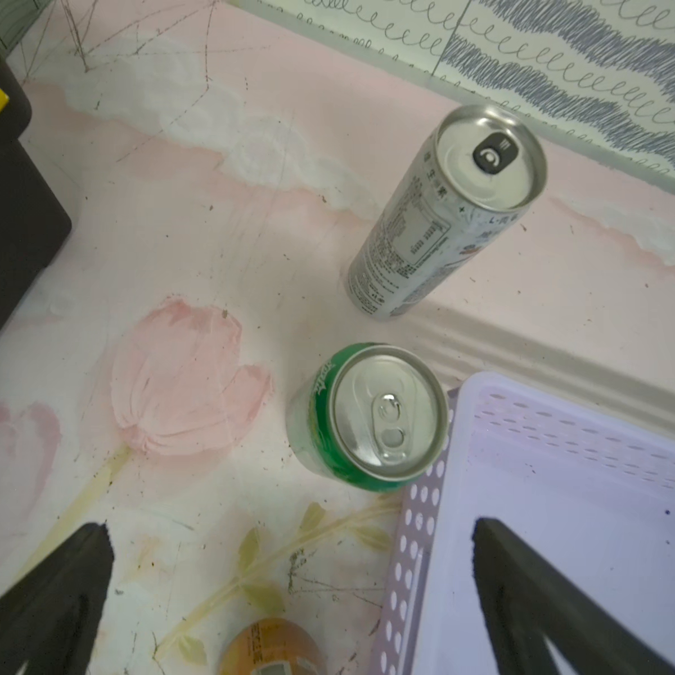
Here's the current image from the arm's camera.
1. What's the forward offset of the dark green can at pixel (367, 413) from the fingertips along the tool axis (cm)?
6.9
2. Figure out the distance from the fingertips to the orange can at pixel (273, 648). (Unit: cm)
14.4
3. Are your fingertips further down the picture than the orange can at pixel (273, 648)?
no
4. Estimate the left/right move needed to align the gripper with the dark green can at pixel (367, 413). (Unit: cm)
right by 3.3
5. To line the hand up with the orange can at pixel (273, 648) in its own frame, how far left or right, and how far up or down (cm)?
left by 0.9, down by 13.7
